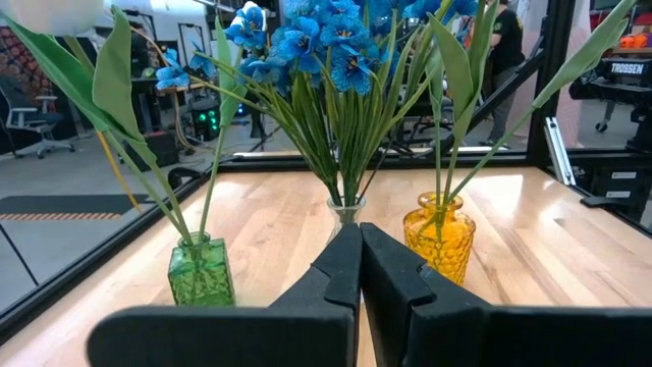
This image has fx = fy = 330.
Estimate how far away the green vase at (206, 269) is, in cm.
28.6
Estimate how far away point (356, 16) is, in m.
0.224
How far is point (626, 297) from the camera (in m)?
0.330
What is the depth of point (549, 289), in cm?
34.6
